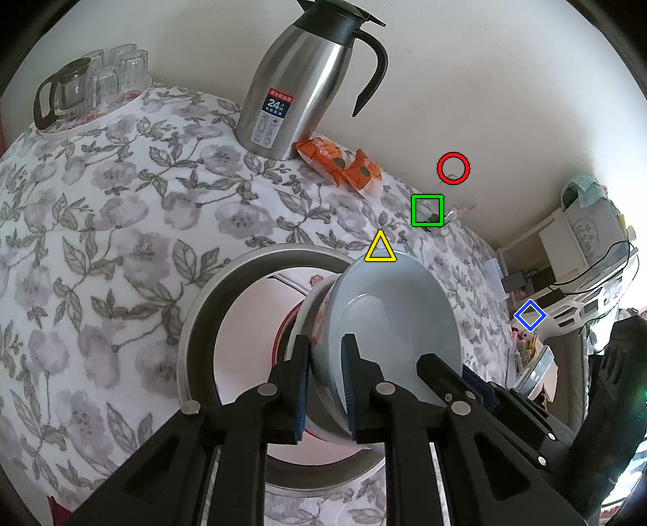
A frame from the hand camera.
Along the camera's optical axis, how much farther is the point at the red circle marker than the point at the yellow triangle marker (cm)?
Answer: approximately 11.2 cm
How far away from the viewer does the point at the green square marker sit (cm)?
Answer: approximately 44.0 cm
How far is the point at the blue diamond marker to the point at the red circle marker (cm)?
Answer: approximately 43.9 cm
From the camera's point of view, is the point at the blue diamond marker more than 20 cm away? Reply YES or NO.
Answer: YES
